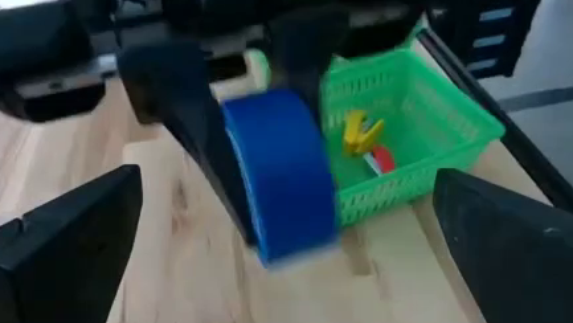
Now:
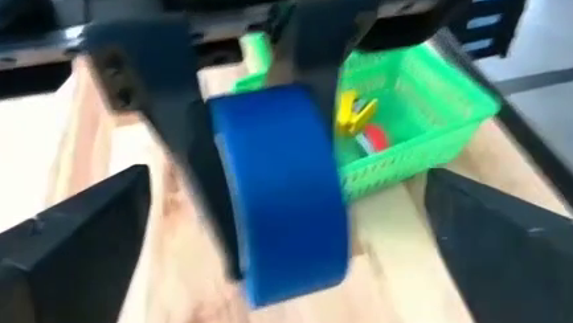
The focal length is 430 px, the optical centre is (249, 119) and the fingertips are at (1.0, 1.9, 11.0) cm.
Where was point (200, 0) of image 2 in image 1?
[207, 25]
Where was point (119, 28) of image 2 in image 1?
[144, 53]
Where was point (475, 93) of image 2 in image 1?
[480, 112]
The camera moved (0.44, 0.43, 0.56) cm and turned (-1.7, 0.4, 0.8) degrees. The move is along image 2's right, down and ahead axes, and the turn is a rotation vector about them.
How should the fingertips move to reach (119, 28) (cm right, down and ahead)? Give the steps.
Match in image 1: (144, 53)
Lens distortion: small
Corrected for the turn = (144, 53) rotated by (1.7, -0.4, -0.8) degrees = (139, 41)
Disparity in x = 139 - 119 = 20 px
Pixels from centre = 139 - 249 = -110 px
Depth = (focal length * move right - pixels from centre * move ahead) / disparity = (430 * 0.44 - (-110) * 0.56) / 20 = (189.2 - (-61.6)) / 20 = 250.8 / 20 = 12.5 cm
Right of the camera = (x - centre x) * depth / focal length = (119 - 249) * 12.5 / 430 = -3.8 cm
Down from the camera = (y - centre y) * depth / focal length = (28 - 119) * 12.5 / 430 = -2.6 cm
Offset = (right, down, depth) - fingertips = (-3.8, -2.6, 12.5) - (1.0, 1.9, 11.0) = (-4.8, -4.5, 1.5) cm
Is that point where the fingertips would close? no
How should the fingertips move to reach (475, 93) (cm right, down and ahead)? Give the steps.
Match in image 1: (480, 112)
Lens distortion: small
Corrected for the turn = (480, 112) rotated by (1.7, -0.4, -0.8) degrees = (476, 96)
Disparity in y = 96 - 93 = 3 px, too small to triangulate
Estimated depth: about 28.9 cm
Right of the camera: about 15.4 cm
Down from the camera: about -1.7 cm
Offset = (right, down, depth) - fingertips = (15.4, -1.7, 28.9) - (1.0, 1.9, 11.0) = (14.4, -3.6, 17.9) cm
Is that point where the fingertips would close? no
